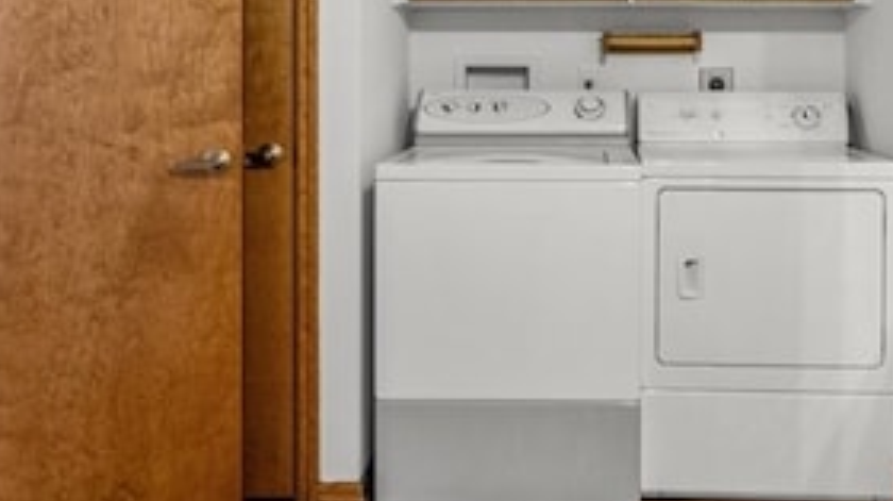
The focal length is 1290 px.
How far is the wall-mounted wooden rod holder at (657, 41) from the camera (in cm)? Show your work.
Endpoints: (599, 43), (702, 43)
Real span ~ 33.4 cm
Apparent span = 702 - 599 = 103 px
Depth = focal length * real span / apparent span = 1290 * 33.4 / 103 = 418.3 cm
